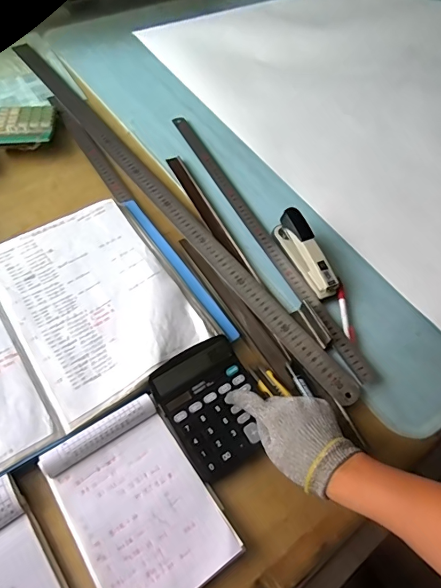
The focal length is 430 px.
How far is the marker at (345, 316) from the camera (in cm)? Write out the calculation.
Edges: (340, 284), (354, 342)
Actual size parallel to the image plane ≈ 8.8 cm
Size in pixels = √((354 - 340)² + (342 - 284)²) = 60 px
Distance from the camera = focal length · actual size / size in pixels = 430 · 8.8 / 60 = 63.1 cm
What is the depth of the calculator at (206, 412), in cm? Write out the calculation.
Edges: (180, 353), (248, 462)
Actual size parallel to the image plane ≈ 15.7 cm
Size in pixels = √((248 - 180)² + (462 - 353)²) = 128 px
Distance from the camera = focal length · actual size / size in pixels = 430 · 15.7 / 128 = 52.7 cm
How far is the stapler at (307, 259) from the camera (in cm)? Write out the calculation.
Edges: (282, 213), (333, 295)
Actual size parallel to the image plane ≈ 14.7 cm
Size in pixels = √((333 - 282)² + (295 - 213)²) = 97 px
Distance from the camera = focal length · actual size / size in pixels = 430 · 14.7 / 97 = 65.2 cm
